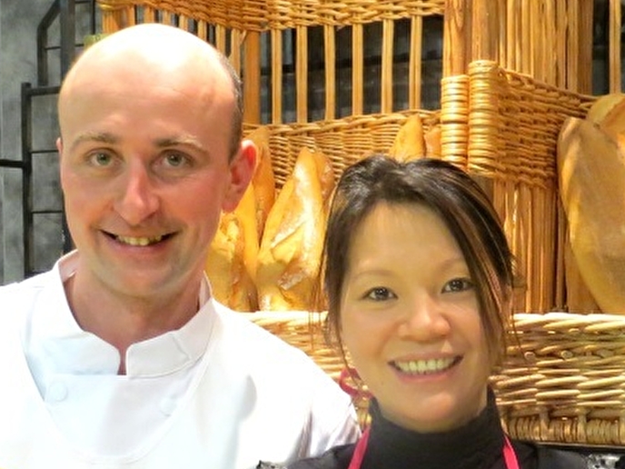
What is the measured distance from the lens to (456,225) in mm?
1119

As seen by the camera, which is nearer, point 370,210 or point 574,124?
point 370,210

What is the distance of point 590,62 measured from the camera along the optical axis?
2.09 meters

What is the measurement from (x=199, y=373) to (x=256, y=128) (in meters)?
1.06

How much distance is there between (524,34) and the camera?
185 centimetres

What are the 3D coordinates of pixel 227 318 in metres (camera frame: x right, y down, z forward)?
(-0.10, 0.10, 1.45)

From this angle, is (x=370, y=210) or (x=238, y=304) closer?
(x=370, y=210)

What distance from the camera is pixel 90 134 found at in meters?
1.25

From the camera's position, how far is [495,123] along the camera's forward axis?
1695 millimetres

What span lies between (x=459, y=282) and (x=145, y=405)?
1.25ft

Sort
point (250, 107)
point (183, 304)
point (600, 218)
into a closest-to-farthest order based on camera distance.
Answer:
1. point (183, 304)
2. point (600, 218)
3. point (250, 107)

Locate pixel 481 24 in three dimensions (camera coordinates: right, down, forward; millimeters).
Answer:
(239, -296, 1724)

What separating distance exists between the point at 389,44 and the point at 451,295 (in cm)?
128

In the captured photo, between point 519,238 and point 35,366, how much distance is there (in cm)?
77

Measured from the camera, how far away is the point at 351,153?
2315 millimetres

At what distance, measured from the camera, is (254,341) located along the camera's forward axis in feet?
4.67

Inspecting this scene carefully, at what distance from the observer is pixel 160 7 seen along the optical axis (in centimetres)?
216

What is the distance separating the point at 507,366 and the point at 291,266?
1.37ft

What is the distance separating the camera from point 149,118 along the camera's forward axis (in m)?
1.24

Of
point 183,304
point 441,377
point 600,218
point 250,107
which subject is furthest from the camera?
point 250,107

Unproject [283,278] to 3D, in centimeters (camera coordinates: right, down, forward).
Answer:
(-4, 7, 190)

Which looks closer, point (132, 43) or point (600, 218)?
point (132, 43)

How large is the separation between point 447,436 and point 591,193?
0.72 meters
